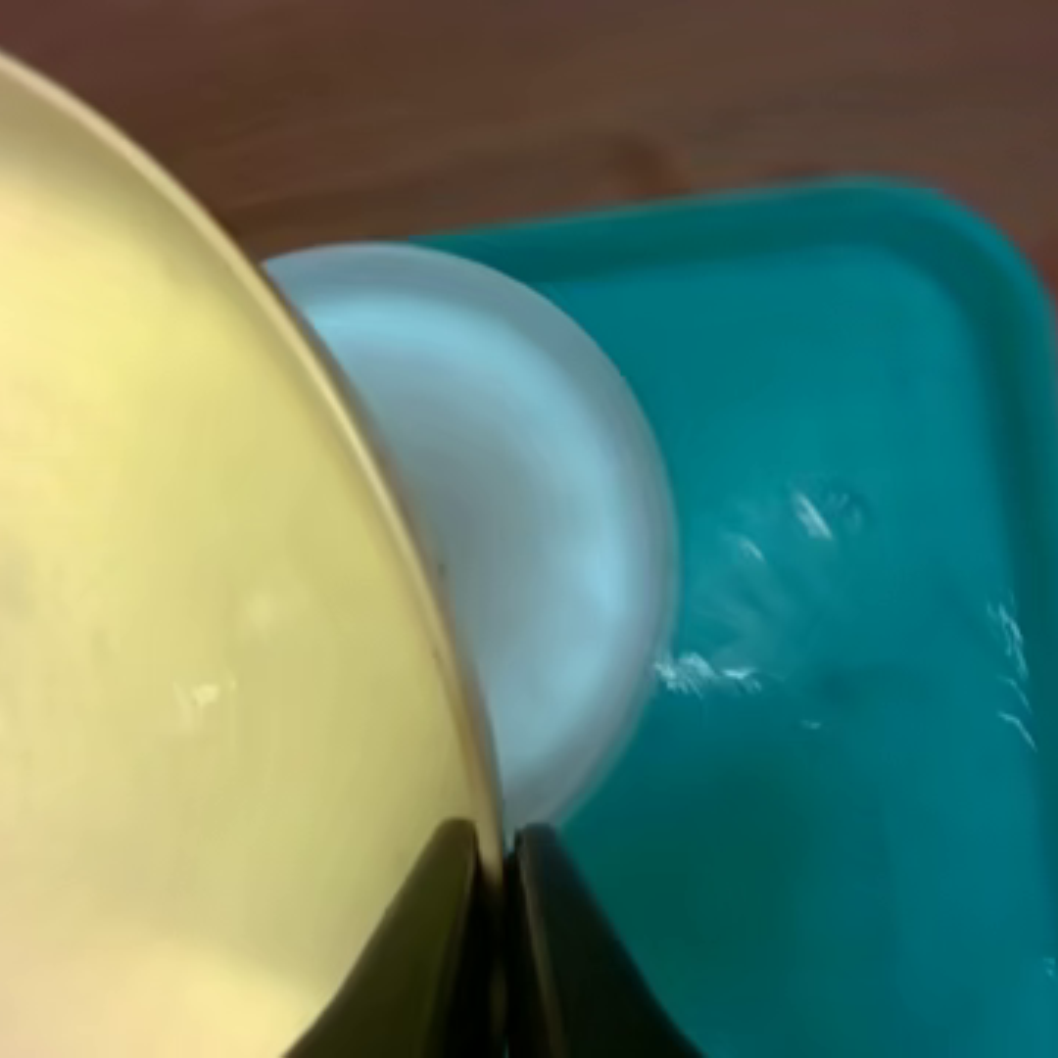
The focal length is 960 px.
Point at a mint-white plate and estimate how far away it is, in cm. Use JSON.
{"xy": [548, 504], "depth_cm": 26.8}
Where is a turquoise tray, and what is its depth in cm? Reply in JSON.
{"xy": [889, 589], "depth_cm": 25.0}
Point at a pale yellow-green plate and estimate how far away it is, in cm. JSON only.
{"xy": [4, 589], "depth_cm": 12.8}
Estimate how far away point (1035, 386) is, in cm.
24.8
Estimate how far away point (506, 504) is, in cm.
27.1
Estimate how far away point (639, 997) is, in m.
0.06
